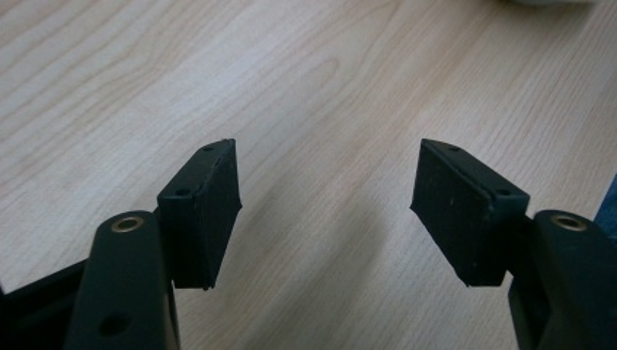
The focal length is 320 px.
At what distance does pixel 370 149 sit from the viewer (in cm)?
13.0

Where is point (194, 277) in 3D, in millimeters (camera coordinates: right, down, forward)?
(-28, 25, 77)

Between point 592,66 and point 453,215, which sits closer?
point 453,215

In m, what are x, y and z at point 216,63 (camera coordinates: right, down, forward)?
(-0.039, -0.047, 0.134)

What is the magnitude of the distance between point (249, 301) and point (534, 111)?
148 mm

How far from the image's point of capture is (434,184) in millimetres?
94

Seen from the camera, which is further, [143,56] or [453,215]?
[143,56]

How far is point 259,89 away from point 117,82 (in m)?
0.058

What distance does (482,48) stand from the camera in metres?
0.151

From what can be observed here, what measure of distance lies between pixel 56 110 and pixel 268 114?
8.3 cm

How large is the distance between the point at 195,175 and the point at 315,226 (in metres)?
0.053

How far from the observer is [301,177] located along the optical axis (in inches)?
4.86

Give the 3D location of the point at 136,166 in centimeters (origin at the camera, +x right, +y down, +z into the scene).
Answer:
(-6.5, -0.3, 11.8)

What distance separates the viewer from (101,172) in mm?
116

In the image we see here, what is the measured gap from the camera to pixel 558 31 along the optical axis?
0.160m

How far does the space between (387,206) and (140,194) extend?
0.093 m

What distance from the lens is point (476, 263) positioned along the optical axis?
7.7 centimetres

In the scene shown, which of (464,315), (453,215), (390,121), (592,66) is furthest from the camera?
(592,66)

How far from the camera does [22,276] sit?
0.104 m

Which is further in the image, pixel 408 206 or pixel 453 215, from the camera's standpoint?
pixel 408 206

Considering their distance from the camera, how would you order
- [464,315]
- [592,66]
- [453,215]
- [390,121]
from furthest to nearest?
[592,66] → [390,121] → [464,315] → [453,215]

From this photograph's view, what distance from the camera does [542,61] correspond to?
153 mm
